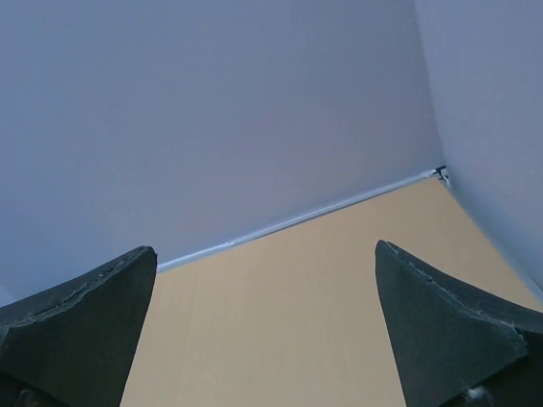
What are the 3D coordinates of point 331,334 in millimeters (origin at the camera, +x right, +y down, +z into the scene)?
(99, 216, 625)

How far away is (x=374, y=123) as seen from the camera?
789 mm

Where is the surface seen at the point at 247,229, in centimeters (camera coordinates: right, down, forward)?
(-5.9, 6.5, 95.3)

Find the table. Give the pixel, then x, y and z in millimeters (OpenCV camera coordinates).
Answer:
[305, 307], at (62, 189, 690)

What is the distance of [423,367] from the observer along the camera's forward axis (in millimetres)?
101

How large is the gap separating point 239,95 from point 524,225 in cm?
54.0

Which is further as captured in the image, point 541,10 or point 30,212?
point 30,212

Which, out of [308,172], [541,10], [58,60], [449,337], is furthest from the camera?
[308,172]

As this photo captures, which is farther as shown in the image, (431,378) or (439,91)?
(439,91)

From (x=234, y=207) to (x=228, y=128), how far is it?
0.675ft

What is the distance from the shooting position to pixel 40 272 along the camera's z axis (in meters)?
1.03

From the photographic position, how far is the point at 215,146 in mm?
816

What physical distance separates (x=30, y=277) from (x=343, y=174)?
0.88 meters

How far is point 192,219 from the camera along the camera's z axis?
93.5cm

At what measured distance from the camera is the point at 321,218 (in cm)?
88.4

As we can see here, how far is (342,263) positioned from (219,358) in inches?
11.33

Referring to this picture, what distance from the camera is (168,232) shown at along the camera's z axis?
0.96 meters

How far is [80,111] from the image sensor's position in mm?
762
